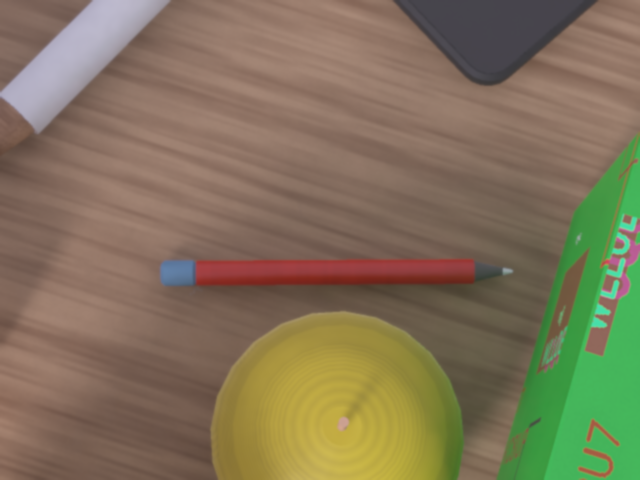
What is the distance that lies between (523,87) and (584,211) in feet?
0.180

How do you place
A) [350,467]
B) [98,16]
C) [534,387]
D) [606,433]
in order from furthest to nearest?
[98,16], [534,387], [350,467], [606,433]

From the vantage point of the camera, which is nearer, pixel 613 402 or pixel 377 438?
pixel 613 402

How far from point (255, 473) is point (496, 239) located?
0.393 ft

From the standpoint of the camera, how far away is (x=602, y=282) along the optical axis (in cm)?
37.8

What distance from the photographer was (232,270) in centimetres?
46.4

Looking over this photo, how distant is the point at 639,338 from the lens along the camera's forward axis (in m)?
0.375

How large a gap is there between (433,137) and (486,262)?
0.043 m

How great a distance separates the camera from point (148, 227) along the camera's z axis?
0.474 metres

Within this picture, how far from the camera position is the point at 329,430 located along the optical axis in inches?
15.65

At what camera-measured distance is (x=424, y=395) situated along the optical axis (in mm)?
408

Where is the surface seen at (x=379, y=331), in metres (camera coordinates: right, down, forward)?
(0.016, 0.025, 0.417)

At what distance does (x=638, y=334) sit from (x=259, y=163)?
5.91 inches

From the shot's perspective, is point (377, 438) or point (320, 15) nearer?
point (377, 438)

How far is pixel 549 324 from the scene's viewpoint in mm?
451

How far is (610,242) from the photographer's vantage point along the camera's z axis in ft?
1.254

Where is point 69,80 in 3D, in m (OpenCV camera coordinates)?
(-0.077, -0.049, 0.469)
